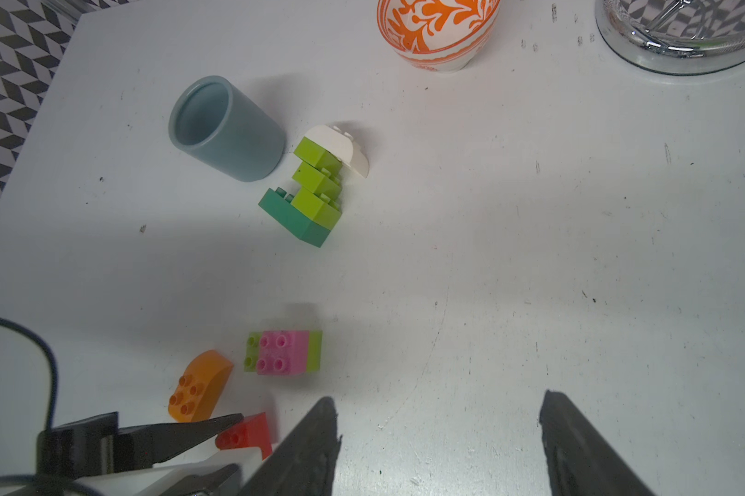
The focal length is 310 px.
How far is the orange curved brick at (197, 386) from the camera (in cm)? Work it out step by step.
Actual size: about 3.8 cm
Edges: (179, 378), (219, 397)
Apparent size = sqrt((219 - 179)^2 + (397 - 378)^2) = 44 px
Distance from the camera = focal length * actual size / apparent size = 310 * 3.8 / 44 = 26.8 cm
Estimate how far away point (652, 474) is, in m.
0.195
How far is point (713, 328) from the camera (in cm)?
20.6
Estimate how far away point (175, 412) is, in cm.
26.8
